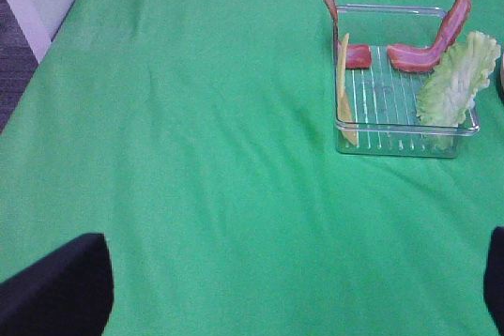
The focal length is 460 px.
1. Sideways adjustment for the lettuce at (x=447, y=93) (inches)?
right: 6.1
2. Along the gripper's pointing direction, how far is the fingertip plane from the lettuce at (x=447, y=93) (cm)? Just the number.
35.4
